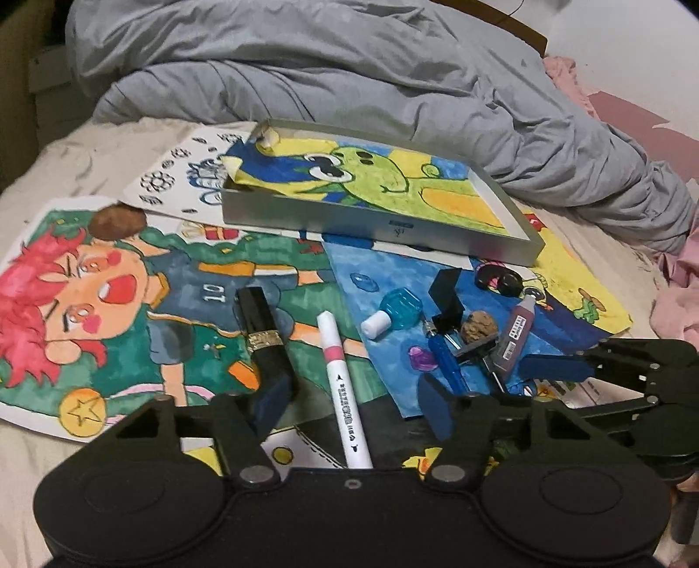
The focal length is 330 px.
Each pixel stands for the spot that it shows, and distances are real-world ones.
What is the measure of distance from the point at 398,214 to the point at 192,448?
24.4 centimetres

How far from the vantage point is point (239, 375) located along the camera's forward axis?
0.184 metres

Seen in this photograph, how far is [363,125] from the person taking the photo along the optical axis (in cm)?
45.8

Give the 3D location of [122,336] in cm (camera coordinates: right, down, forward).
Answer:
(-15.1, 2.3, 17.3)

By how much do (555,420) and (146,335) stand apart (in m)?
0.219

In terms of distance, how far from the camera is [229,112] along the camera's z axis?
1.488 ft

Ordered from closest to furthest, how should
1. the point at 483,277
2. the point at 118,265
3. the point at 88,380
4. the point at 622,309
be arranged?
the point at 88,380, the point at 118,265, the point at 483,277, the point at 622,309

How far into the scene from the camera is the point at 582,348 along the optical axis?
0.263 m

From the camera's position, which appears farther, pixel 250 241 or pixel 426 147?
pixel 426 147

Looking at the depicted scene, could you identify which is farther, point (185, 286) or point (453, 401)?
point (185, 286)

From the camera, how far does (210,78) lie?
414 millimetres

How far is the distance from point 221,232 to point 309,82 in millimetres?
330

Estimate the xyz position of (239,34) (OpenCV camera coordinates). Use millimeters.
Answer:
(-196, -455, 392)

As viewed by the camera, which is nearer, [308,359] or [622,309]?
[308,359]

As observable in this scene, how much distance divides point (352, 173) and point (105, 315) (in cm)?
33.6

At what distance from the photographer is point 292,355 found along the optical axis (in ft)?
0.674

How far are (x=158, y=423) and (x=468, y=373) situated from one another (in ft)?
0.674

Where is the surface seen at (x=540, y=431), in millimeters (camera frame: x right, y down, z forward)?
(49, 34, 71)

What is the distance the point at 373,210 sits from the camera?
0.283 m

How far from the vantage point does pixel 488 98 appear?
0.507 metres

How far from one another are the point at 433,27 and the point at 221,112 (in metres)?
0.476

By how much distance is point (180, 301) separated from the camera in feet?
0.682

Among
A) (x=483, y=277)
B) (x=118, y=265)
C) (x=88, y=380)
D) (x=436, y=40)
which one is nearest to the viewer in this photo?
(x=88, y=380)
